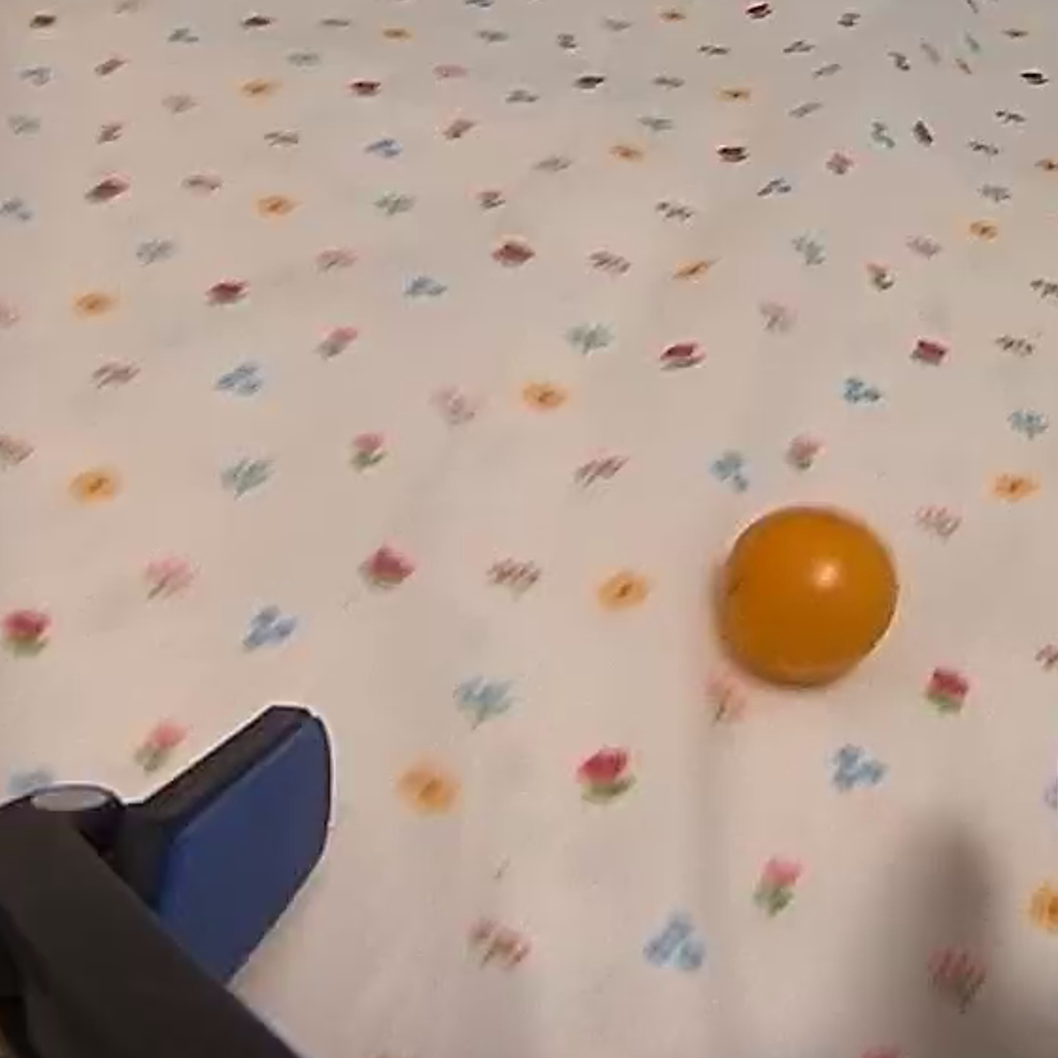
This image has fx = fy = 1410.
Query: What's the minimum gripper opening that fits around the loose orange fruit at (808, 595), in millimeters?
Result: I'd put it at 26 mm.
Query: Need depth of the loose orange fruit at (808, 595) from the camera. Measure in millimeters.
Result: The camera is 199 mm from the loose orange fruit at (808, 595).
